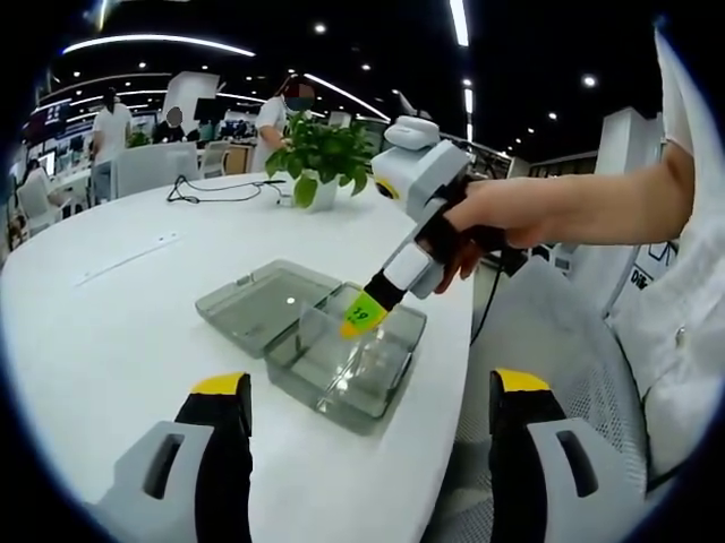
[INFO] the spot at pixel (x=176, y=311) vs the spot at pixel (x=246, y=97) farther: the spot at pixel (x=246, y=97)
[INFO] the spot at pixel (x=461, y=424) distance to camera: 21.4 centimetres
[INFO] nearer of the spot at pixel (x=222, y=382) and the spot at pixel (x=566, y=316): the spot at pixel (x=222, y=382)
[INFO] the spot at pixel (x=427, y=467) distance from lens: 15.4 centimetres
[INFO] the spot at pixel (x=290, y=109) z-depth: 129.7 centimetres
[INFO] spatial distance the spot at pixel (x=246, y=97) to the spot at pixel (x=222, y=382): 624.8 centimetres
